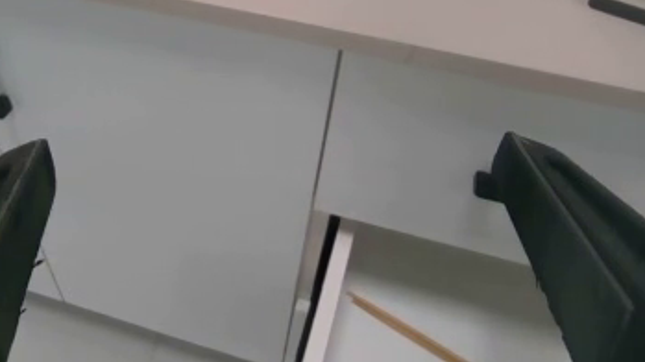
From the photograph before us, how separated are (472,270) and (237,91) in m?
0.45

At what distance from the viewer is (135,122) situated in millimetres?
607

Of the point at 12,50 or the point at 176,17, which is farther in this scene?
the point at 12,50

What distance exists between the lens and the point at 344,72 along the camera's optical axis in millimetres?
507

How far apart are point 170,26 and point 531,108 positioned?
298 mm

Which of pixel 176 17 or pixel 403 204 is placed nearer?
pixel 176 17

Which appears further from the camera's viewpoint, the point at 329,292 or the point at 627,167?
the point at 329,292

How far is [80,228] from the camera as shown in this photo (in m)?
0.79

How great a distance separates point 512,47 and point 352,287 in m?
0.41

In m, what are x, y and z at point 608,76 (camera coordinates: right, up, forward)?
(0.202, 0.075, 0.466)

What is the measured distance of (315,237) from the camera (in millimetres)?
702

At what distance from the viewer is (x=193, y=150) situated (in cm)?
62.3

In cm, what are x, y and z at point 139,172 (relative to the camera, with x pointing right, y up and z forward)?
(-21.1, 1.0, 67.0)

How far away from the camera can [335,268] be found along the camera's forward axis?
0.66 meters

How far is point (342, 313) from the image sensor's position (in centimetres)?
77.2

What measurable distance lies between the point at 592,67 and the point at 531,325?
426 millimetres

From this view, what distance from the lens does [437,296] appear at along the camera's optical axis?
0.81 m

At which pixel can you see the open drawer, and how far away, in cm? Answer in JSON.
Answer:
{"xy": [318, 344], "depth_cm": 59.4}
